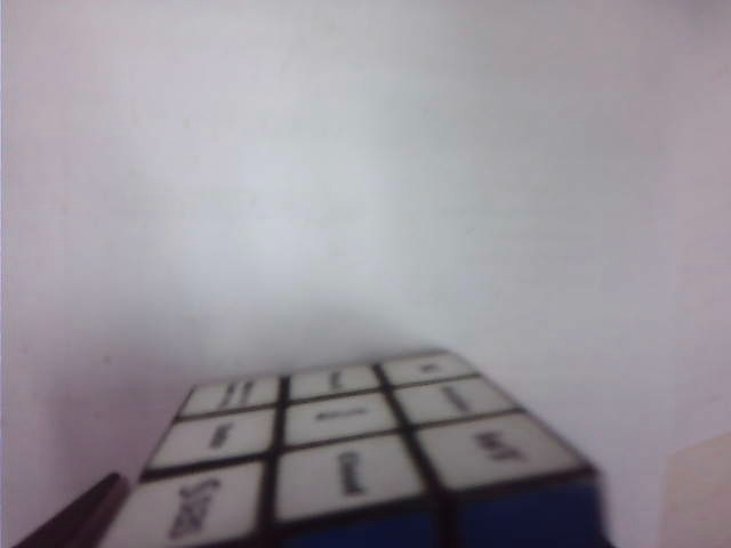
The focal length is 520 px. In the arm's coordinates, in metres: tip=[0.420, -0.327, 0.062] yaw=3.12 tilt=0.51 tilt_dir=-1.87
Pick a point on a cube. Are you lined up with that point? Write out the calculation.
Cube: at (354, 452)
Where the gripper would land: (319, 445)
Offset right in the image ~ 0.002 m
Offset up in the image ~ 0.015 m
Image right, in the arm's axes = (cos(yaw), sin(yaw)) = (cos(3.12), sin(3.12)) = (-1.000, 0.022)
Image up, in the arm's axes = (-sin(yaw), cos(yaw)) = (-0.022, -1.000)
Move = offset right * image right + offset up * image up = 0.002 * (-1.000, 0.022) + 0.015 * (-0.022, -1.000) = (-0.002, -0.015) m
Target = tip + move = (0.420, -0.327) + (-0.002, -0.015) = (0.418, -0.342) m
Length of the move = sqrt((-0.002)**2 + (-0.015)**2) = 0.015 m
Lined up (within 0.02 m)? 0.015 < 0.02, so yes
